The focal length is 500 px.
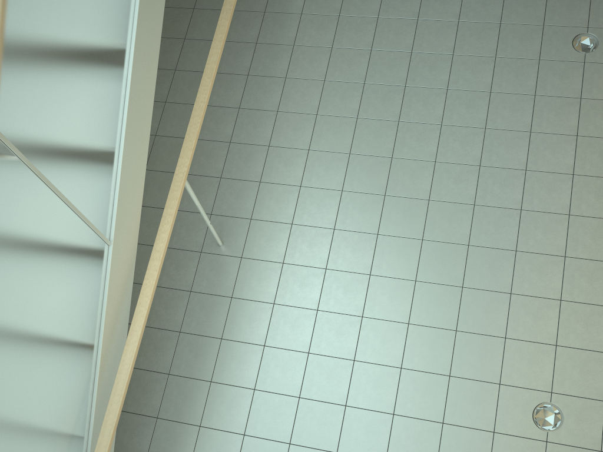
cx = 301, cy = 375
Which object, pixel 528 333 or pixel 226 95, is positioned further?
pixel 226 95

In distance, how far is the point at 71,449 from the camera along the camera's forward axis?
101 inches

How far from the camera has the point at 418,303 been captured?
349 centimetres

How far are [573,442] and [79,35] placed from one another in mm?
3404

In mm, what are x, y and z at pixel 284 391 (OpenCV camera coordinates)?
(-120, 111, 3463)

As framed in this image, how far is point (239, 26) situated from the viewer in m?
4.26

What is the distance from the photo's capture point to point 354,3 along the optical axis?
4.17 meters

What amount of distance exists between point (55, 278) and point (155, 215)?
1.89 metres

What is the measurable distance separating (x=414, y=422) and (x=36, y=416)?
221cm

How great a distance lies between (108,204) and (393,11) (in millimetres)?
3160

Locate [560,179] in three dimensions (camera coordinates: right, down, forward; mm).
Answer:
(1853, -1400, 3574)

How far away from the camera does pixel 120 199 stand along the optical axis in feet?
8.48

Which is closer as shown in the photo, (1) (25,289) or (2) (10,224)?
(2) (10,224)

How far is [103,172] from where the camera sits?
2.44m

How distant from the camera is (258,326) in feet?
11.8

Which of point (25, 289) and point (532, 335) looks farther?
point (532, 335)

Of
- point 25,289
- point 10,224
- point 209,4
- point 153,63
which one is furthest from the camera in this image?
point 209,4

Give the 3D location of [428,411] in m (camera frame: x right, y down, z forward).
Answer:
(0.84, 0.23, 3.31)

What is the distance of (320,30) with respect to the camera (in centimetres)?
415

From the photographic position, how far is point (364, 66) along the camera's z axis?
4.01 meters

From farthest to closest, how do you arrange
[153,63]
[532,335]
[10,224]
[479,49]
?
1. [479,49]
2. [532,335]
3. [153,63]
4. [10,224]

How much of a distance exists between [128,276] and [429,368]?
199 centimetres

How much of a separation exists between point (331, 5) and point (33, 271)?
144 inches
